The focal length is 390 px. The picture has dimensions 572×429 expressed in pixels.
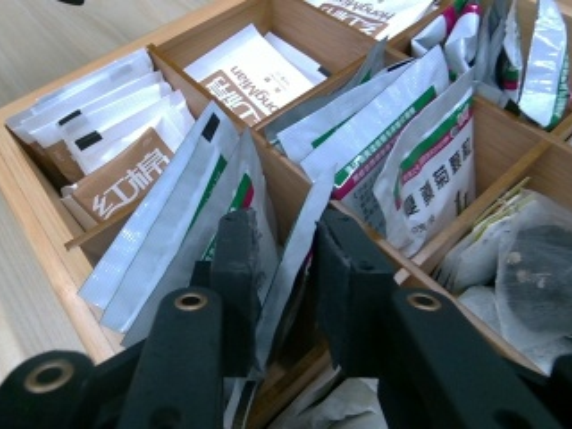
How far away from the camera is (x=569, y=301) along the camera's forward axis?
0.399ft

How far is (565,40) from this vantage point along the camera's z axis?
0.16 metres

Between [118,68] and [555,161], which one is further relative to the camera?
[118,68]

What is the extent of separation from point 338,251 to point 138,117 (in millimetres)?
118

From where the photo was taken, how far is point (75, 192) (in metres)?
0.15

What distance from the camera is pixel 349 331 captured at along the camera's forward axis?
2.99 inches

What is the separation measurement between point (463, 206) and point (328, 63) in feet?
0.30

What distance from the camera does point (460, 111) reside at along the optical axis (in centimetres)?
13.7

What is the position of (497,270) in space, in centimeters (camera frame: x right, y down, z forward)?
(7.1, 1.9, 13.9)

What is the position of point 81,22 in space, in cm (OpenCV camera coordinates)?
(-17.1, -16.1, 30.8)

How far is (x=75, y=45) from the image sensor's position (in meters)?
0.29

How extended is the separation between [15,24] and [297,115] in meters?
0.32

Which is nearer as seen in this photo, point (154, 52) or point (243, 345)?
point (243, 345)

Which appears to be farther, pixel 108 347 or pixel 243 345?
pixel 108 347

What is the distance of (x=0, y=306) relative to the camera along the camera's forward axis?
17.6 cm

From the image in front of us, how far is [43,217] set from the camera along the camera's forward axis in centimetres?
11.7

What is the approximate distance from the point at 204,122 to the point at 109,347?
0.07 m

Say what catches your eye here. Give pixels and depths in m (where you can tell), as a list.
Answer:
- mesh tea bag (560, 277)
- silver sachet (294, 235): 0.092 m
